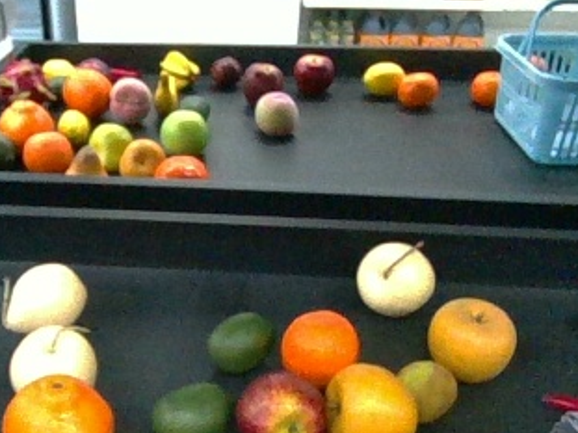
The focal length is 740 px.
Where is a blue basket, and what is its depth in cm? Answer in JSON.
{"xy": [569, 112], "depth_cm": 120.0}
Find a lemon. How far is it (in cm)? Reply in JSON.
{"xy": [383, 75], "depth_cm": 153.2}
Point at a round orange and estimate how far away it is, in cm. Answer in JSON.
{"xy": [86, 88], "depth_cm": 140.7}
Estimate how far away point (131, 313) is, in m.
0.860
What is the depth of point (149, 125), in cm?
138.0
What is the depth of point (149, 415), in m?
0.709
